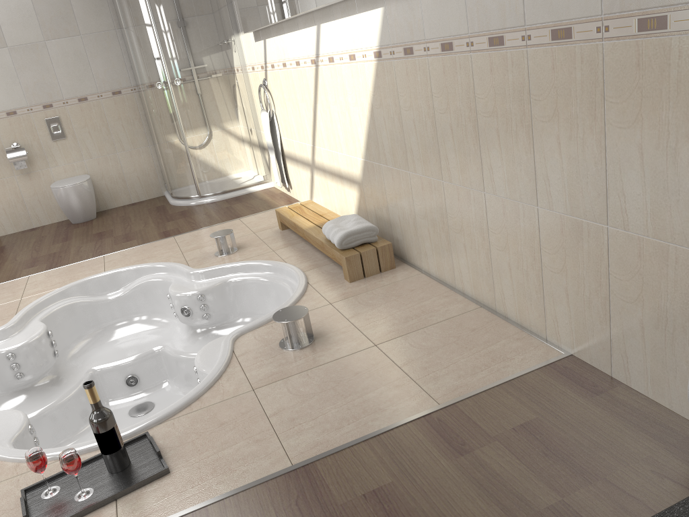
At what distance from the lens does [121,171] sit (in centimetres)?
575

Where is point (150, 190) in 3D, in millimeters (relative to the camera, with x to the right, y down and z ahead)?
(-1918, -675, 5897)

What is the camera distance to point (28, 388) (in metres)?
3.25

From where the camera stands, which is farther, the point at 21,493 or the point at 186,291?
the point at 186,291

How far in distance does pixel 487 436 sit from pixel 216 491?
79 centimetres

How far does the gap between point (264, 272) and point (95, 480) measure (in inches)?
69.1

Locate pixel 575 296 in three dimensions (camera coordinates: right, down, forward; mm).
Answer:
(746, 123, 1927)

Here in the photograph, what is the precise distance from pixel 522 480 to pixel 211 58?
173 inches

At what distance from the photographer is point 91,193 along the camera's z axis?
533 centimetres

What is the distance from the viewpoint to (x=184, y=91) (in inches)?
196

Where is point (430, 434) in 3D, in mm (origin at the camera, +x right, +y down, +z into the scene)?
(256, 522, 1769)

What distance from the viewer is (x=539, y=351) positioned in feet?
6.84

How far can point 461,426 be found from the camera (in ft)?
5.84

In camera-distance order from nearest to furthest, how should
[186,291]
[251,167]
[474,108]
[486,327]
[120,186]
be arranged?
1. [474,108]
2. [486,327]
3. [186,291]
4. [251,167]
5. [120,186]

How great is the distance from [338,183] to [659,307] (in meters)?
2.40

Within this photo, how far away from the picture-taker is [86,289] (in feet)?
12.3

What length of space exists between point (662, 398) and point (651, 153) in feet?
2.33

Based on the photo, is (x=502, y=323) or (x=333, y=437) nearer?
(x=333, y=437)

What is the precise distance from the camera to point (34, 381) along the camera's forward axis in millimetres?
3283

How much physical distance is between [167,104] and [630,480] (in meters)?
4.58

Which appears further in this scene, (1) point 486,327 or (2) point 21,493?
(1) point 486,327

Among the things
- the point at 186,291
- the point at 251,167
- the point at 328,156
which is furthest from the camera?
the point at 251,167

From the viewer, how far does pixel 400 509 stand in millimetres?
1516
